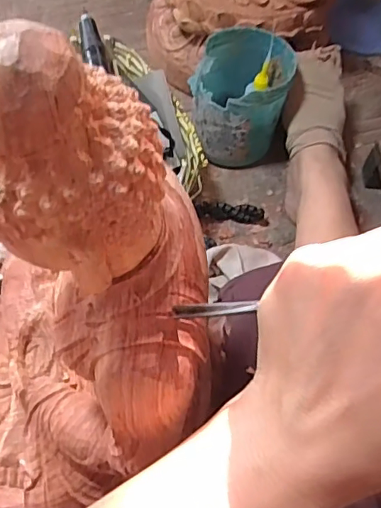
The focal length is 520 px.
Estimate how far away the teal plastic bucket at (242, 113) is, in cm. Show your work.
Endpoints: (240, 26), (240, 168)
Actual span ≈ 16.9 cm
Span in the image = 168 − 26 = 142 px
Depth = focal length × actual span / span in the image = 520 × 16.9 / 142 = 61.9 cm
